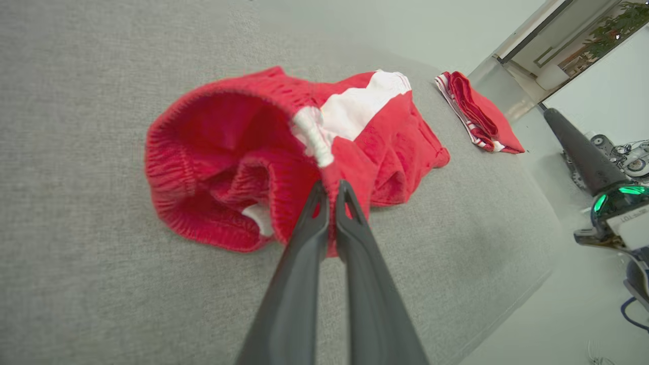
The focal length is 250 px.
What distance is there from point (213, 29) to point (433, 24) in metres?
0.81

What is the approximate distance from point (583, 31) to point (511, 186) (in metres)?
4.60

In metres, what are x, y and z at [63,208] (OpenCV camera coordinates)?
(-0.132, 0.017, 0.119)

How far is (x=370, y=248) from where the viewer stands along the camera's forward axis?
7.2 centimetres

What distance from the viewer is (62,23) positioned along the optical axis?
168 millimetres

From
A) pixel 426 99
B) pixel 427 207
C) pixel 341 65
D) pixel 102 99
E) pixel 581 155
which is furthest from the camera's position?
pixel 426 99

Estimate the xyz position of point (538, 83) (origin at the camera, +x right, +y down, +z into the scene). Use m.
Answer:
(3.306, -1.395, 3.669)

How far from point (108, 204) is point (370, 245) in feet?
0.46

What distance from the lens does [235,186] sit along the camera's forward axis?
127 mm

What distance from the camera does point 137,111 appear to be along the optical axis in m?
0.16

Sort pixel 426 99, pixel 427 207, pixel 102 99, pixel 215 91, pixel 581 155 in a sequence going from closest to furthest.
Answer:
pixel 215 91 < pixel 102 99 < pixel 581 155 < pixel 427 207 < pixel 426 99

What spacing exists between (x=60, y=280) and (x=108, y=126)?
0.291 ft

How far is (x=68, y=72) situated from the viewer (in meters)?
0.15

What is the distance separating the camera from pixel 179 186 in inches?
4.50

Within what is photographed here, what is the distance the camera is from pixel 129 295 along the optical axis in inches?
4.60

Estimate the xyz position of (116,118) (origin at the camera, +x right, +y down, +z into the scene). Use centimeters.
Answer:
(-13.1, -3.5, 15.2)

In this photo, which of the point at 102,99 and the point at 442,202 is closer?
the point at 102,99

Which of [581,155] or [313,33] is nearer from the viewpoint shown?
[581,155]

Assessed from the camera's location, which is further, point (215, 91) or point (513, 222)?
point (513, 222)

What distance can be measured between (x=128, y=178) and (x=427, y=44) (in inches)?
39.00

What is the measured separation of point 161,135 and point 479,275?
0.31 m

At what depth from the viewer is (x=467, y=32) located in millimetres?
871

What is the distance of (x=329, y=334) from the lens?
15.6cm
